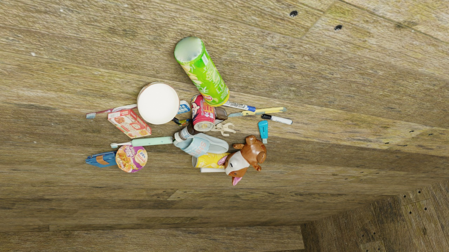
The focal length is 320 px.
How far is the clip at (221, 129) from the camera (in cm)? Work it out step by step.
Edges: (211, 130), (234, 130)
Actual size across the view ≈ 7.9 cm
Apparent size = 234 - 211 = 23 px
Depth = focal length * actual size / apparent size = 320 * 7.9 / 23 = 109.9 cm
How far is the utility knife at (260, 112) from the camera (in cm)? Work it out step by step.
Edges: (228, 115), (286, 109)
Actual size across the view ≈ 19.0 cm
Apparent size = sqrt((286 - 228)^2 + (115 - 109)^2) = 58 px
Depth = focal length * actual size / apparent size = 320 * 19.0 / 58 = 104.8 cm
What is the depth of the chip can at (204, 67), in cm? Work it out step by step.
Edges: (182, 38), (219, 106)
Actual size across the view ≈ 18.7 cm
Apparent size = sqrt((219 - 182)^2 + (106 - 38)^2) = 77 px
Depth = focal length * actual size / apparent size = 320 * 18.7 / 77 = 77.7 cm
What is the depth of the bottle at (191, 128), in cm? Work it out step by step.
Edges: (174, 137), (226, 111)
Actual size across the view ≈ 18.7 cm
Apparent size = sqrt((226 - 174)^2 + (137 - 111)^2) = 58 px
Depth = focal length * actual size / apparent size = 320 * 18.7 / 58 = 103.2 cm
